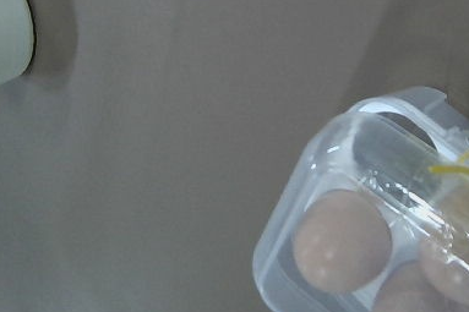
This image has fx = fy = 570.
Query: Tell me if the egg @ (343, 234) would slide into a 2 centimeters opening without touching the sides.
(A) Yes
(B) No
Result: (B)
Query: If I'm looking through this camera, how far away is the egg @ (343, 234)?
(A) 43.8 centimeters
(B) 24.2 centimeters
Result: (B)
